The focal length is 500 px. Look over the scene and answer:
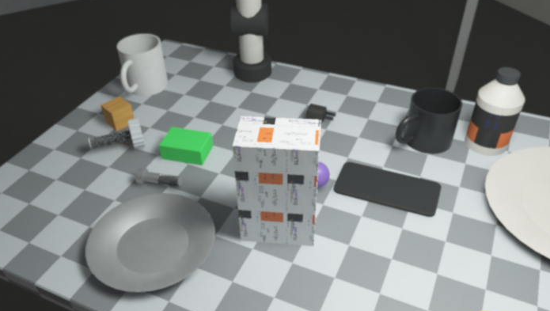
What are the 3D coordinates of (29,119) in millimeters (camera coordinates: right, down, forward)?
(-1171, -170, 2344)

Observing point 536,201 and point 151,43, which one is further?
point 151,43

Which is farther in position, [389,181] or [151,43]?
[151,43]

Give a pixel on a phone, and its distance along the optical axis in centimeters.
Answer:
[388, 188], 72.4 centimeters

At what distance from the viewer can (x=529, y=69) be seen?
260.8cm

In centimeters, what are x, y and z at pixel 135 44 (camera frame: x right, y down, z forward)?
(-26.8, -21.3, 95.2)

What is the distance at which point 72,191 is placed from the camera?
74.3 cm

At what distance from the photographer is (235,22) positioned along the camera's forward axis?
2.950 feet

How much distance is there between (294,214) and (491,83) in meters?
0.371

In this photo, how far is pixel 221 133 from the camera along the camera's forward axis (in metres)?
0.847

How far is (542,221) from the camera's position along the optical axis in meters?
0.677

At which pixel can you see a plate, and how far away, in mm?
[149,242], 658 mm

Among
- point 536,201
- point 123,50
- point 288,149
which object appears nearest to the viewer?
point 288,149

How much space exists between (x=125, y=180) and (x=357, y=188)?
1.156 feet

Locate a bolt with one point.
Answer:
(157, 178)

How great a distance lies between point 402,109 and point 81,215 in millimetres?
563

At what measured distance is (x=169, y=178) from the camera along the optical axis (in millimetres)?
735

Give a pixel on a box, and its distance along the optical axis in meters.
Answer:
[277, 179], 0.583 meters

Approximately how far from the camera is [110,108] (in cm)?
84.4

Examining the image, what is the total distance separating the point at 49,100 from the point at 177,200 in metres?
2.052

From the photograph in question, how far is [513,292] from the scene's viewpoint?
59.7cm
